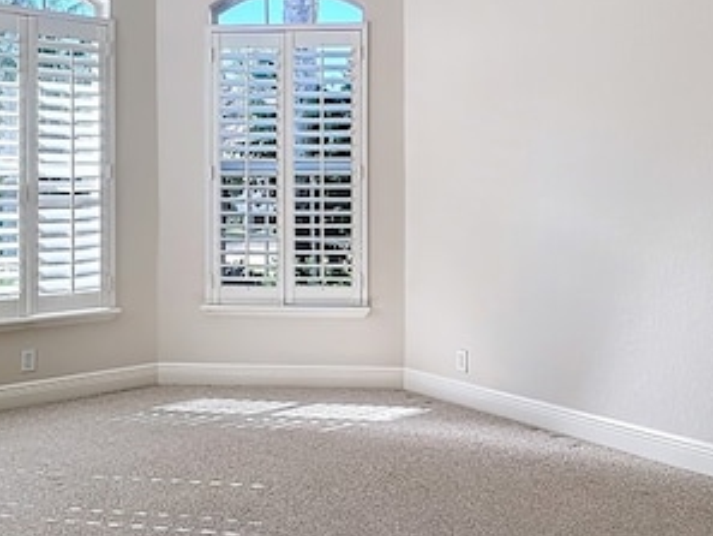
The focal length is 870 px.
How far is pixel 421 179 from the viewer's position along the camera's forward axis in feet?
17.3

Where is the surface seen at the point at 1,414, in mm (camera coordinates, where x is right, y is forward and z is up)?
(-1970, 4887, -799)

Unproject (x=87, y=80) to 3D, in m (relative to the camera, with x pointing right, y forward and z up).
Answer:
(-1.61, 5.07, 1.12)

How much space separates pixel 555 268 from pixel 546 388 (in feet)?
2.09

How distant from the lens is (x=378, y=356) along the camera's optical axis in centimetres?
551

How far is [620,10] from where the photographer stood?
13.3 ft

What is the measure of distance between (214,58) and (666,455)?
3.40 m

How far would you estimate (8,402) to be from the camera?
16.4 ft

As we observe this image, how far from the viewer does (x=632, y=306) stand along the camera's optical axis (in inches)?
164

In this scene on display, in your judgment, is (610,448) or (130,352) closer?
(610,448)

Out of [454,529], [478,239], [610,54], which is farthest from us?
[478,239]

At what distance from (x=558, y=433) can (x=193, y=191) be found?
2.61m

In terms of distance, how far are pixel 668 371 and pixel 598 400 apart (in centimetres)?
44

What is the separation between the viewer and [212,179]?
5420 mm

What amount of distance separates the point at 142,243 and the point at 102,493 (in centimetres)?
208

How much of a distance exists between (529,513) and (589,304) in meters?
1.28

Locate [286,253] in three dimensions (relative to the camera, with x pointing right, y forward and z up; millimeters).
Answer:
(-438, 5440, 100)

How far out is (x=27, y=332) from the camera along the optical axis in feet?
16.4

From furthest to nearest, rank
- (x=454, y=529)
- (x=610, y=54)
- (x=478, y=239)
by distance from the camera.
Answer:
(x=478, y=239)
(x=610, y=54)
(x=454, y=529)

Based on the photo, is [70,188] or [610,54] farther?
[70,188]

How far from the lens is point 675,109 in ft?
12.7

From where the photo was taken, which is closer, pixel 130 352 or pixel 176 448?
pixel 176 448

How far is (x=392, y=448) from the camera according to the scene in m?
4.30
